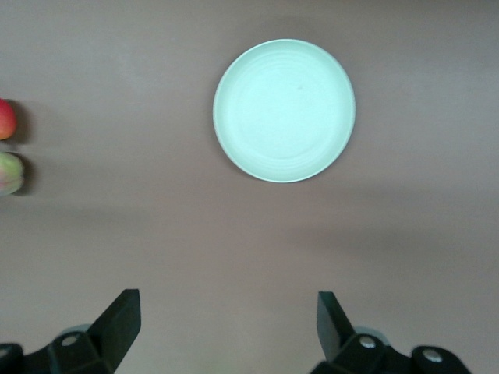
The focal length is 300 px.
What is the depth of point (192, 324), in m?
0.600
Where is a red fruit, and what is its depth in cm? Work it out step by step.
Location: (8, 118)
Endpoints: (8, 103), (8, 137)
Span in pixels = 137 - 103 = 34 px
Real span ≈ 5.8 cm
Distance from the camera = focal length · real span / span in pixels = 300 · 5.8 / 34 = 51.2 cm
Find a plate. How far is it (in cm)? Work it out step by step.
Location: (284, 101)
Endpoints: (213, 110), (355, 110)
Span in pixels = 355 - 213 = 142 px
Real span ≈ 22.9 cm
Distance from the camera = focal length · real span / span in pixels = 300 · 22.9 / 142 = 48.4 cm
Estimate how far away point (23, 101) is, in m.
0.520
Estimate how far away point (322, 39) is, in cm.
47.9
